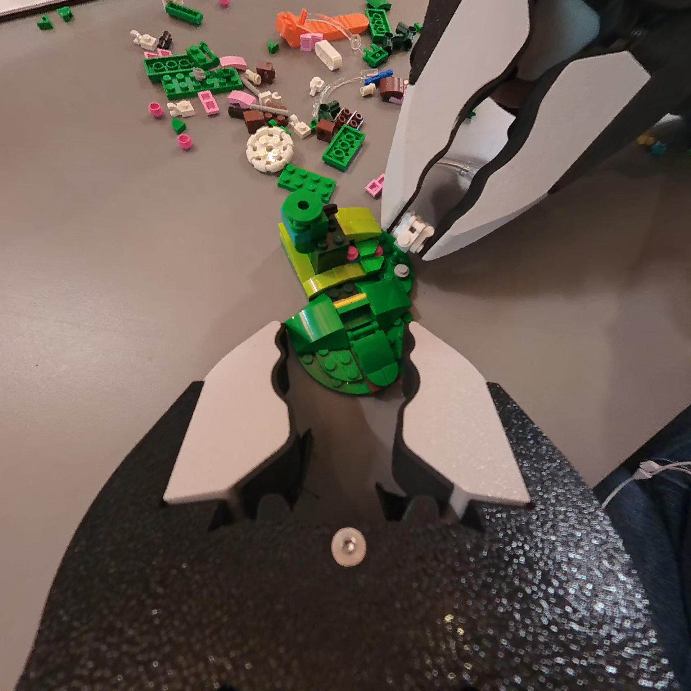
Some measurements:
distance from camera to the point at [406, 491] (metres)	0.08
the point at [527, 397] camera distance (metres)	0.15
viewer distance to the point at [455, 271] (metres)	0.17
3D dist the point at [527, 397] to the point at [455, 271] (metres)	0.08
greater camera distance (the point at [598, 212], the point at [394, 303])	point at [598, 212]
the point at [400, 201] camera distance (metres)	0.13
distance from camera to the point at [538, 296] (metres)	0.17
